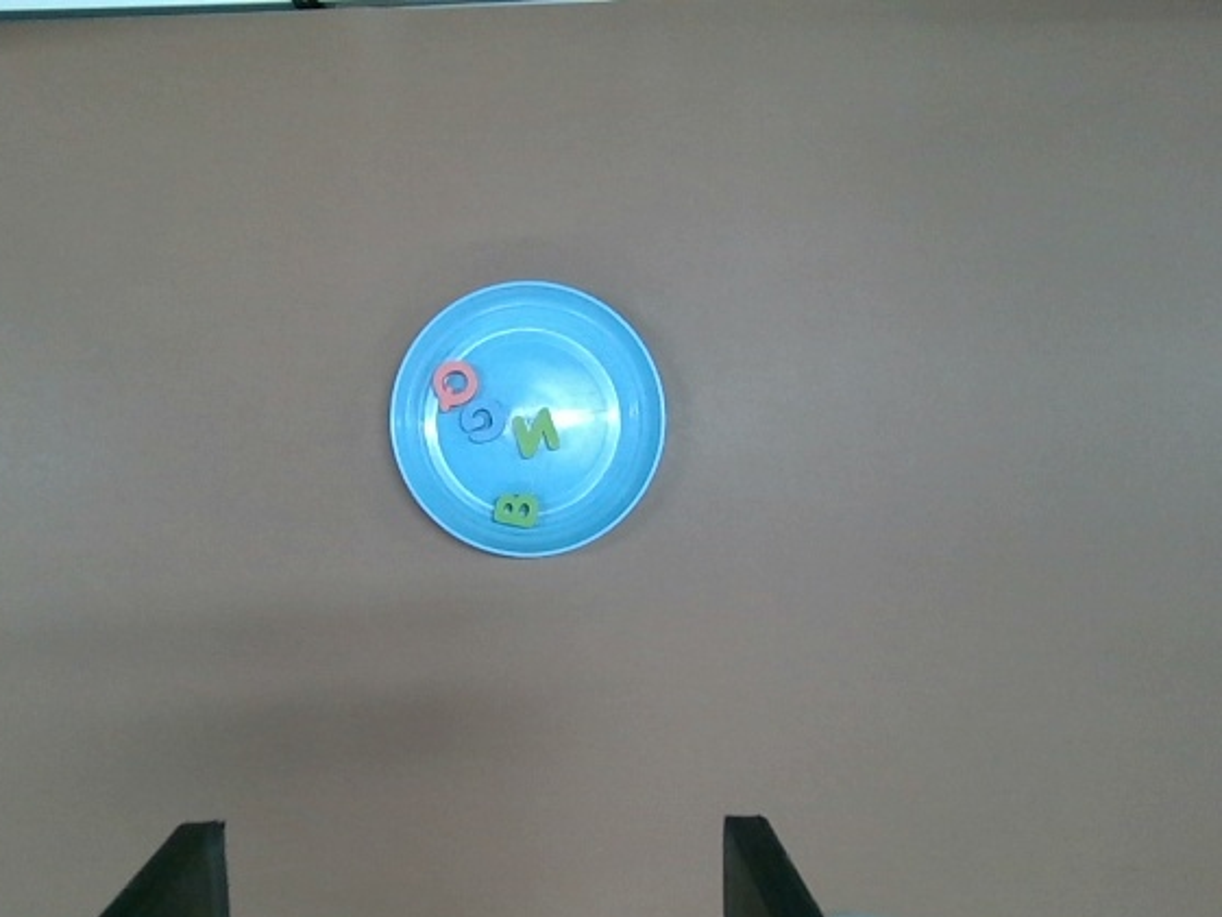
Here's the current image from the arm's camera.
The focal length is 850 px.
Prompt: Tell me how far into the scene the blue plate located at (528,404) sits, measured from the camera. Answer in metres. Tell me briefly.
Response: From the lens, the blue plate located at (528,404) is about 0.624 metres away.

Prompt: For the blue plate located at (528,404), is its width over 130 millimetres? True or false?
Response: true

